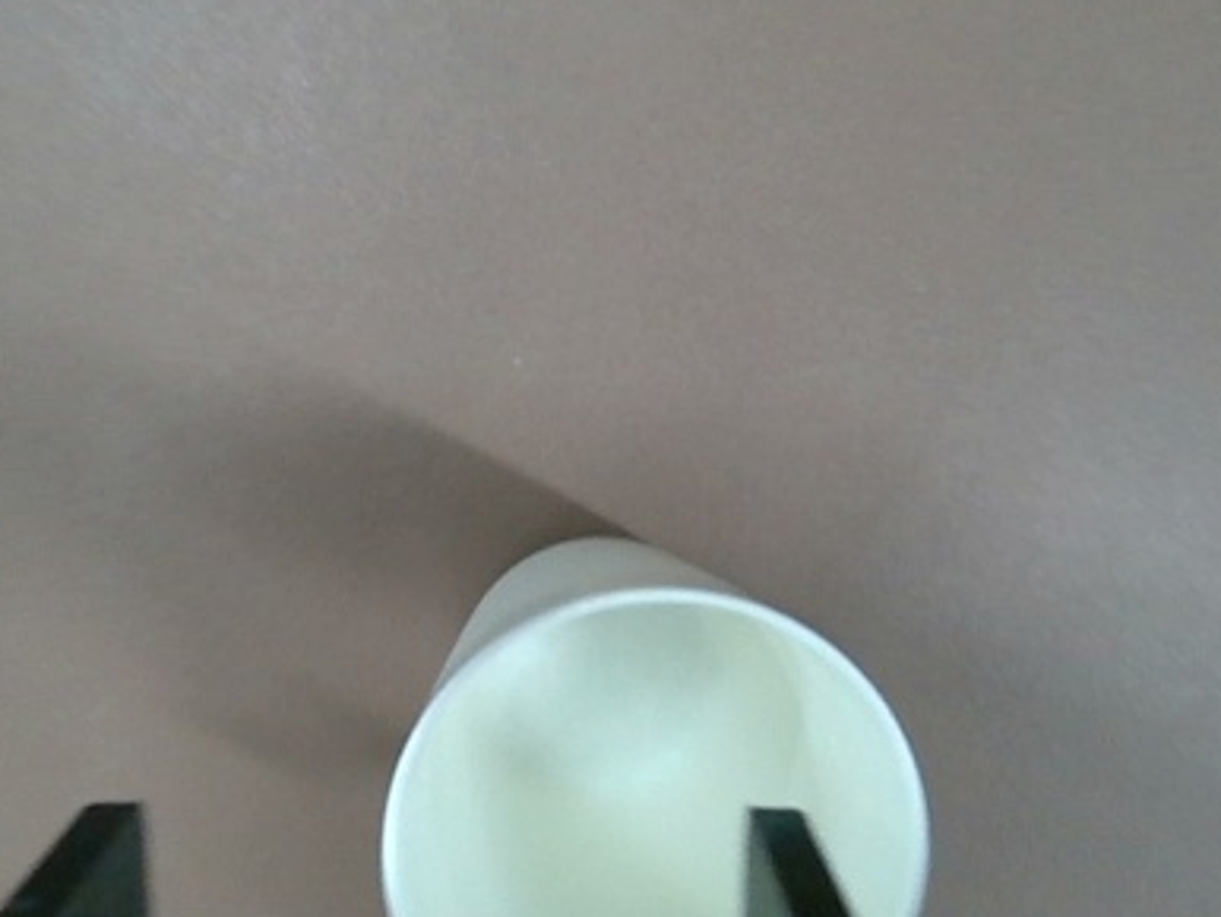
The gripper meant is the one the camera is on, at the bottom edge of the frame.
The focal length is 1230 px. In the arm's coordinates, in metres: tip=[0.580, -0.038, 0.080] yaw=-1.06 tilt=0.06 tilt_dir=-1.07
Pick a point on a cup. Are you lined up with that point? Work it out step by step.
Cup: pixel (612, 716)
Where the gripper would land: (443, 816)
Gap right in the image ≈ 0.033 m
Gap up in the image ≈ -0.002 m
Image right, in the arm's axes = (cos(yaw), sin(yaw)) = (cos(-1.06), sin(-1.06)) = (0.489, -0.872)
Image up, in the arm's axes = (-sin(yaw), cos(yaw)) = (0.872, 0.489)
Move = gap right × image right + gap up × image up = 0.033 × (0.489, -0.872) + (-0.002) × (0.872, 0.489) = (0.014, -0.030) m
Goal = tip + move = (0.580, -0.038) + (0.014, -0.030) = (0.594, -0.068) m
Distance to move = √(0.014² + (-0.030)²) = 0.033 m
Lined up (within 0.02 m)? 0.033 ≥ 0.02, so no
